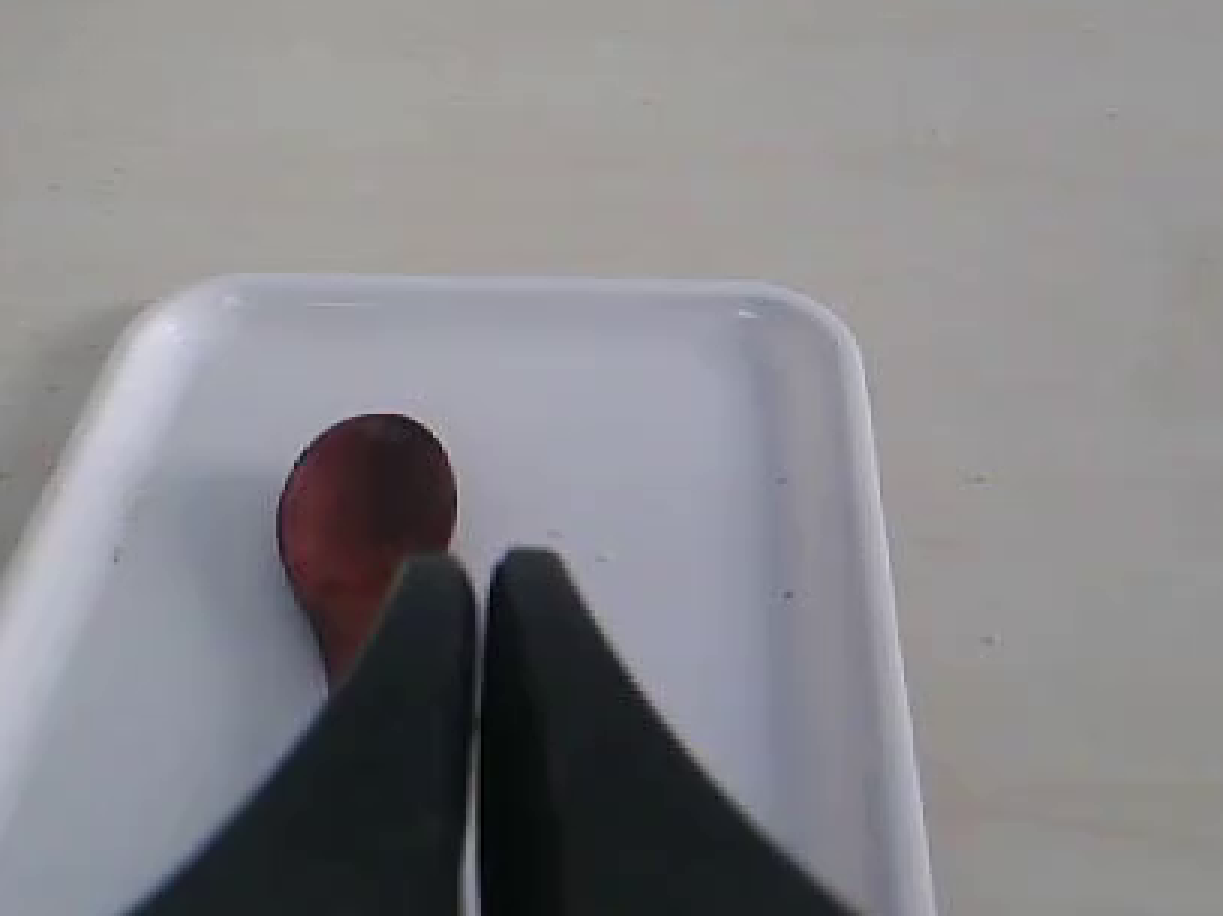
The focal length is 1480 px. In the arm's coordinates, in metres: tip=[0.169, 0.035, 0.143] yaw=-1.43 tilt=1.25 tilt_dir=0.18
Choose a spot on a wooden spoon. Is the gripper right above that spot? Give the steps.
Wooden spoon: pixel (365, 512)
Going straight down, the gripper lands: below the image
Error right in the image ≈ -0.044 m
Error up in the image ≈ 0.154 m
Image right, in the arm's axes = (cos(yaw), sin(yaw)) = (cos(-1.43), sin(-1.43)) = (0.140, -0.990)
Image up, in the arm's axes = (-sin(yaw), cos(yaw)) = (0.990, 0.140)
Move = error right × image right + error up × image up = -0.044 × (0.140, -0.990) + 0.154 × (0.990, 0.140) = (0.146, 0.065) m
Target = tip + move = (0.169, 0.035) + (0.146, 0.065) = (0.315, 0.100) m
Length of the move = √(0.146² + 0.065²) = 0.160 m
Lined up (within 0.02 m)? 0.160 ≥ 0.02, so no
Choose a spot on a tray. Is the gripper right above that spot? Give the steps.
Tray: pixel (737, 476)
Going straight down, the gripper lands: below the image
Error right in the image ≈ 0.044 m
Error up in the image ≈ 0.177 m
Image right, in the arm's axes = (cos(yaw), sin(yaw)) = (cos(-1.43), sin(-1.43)) = (0.140, -0.990)
Image up, in the arm's axes = (-sin(yaw), cos(yaw)) = (0.990, 0.140)
Move = error right × image right + error up × image up = 0.044 × (0.140, -0.990) + 0.177 × (0.990, 0.140) = (0.181, -0.019) m
Target = tip + move = (0.169, 0.035) + (0.181, -0.019) = (0.350, 0.016) m
Length of the move = √(0.181² + (-0.019)²) = 0.182 m
Lined up (within 0.02 m)? 0.182 ≥ 0.02, so no
